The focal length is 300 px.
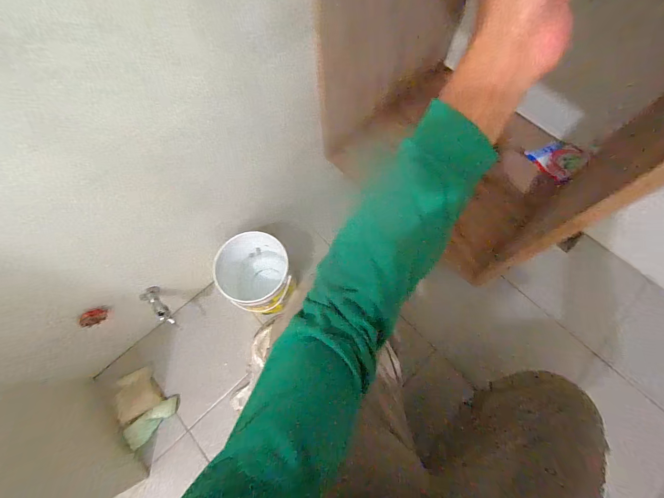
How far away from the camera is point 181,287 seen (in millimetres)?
817

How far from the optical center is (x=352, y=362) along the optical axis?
10.67 inches

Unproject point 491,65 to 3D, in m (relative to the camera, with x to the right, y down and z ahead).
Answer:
(0.112, -0.128, 0.212)

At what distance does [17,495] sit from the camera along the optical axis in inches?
26.28

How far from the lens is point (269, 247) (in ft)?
2.666

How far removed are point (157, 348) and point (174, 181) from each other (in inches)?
17.83

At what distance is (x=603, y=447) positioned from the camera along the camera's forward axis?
19.93 inches

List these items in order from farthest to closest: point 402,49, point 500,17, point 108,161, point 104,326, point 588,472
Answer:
point 104,326 → point 402,49 → point 108,161 → point 588,472 → point 500,17

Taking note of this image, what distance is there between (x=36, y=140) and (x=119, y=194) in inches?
8.27

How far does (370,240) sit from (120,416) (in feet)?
2.771

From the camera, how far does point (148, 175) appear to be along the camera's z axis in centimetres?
68.6

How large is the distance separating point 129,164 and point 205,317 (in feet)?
1.442

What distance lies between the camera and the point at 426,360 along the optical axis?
32.24 inches

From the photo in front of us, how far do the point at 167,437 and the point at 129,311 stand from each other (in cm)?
34.0

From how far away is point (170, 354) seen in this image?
81.8cm

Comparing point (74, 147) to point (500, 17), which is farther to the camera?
point (74, 147)

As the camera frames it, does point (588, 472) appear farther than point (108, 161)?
No

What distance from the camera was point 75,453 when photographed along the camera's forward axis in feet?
2.476

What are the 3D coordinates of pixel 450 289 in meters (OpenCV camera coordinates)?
(0.365, 0.126, 0.936)

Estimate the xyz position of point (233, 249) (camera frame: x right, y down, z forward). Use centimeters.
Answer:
(-24.4, 0.1, 74.9)

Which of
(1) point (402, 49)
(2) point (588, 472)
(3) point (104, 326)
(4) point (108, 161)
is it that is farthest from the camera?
(3) point (104, 326)

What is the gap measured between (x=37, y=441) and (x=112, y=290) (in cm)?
34.9

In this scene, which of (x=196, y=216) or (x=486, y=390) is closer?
(x=486, y=390)
